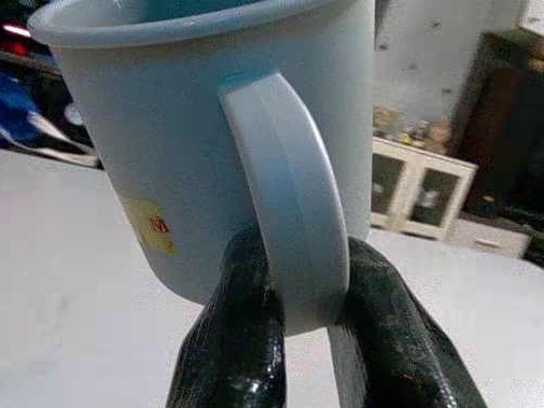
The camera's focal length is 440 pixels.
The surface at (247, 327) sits 64 mm from the camera.
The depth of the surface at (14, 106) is 812 mm.
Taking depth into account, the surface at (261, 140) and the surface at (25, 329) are 251 mm apart.
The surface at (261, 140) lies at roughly 72 mm from the camera.
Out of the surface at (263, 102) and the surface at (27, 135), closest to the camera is the surface at (263, 102).
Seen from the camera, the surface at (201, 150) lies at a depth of 94 mm.
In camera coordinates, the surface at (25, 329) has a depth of 257 mm.
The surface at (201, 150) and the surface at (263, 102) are 23 mm apart.
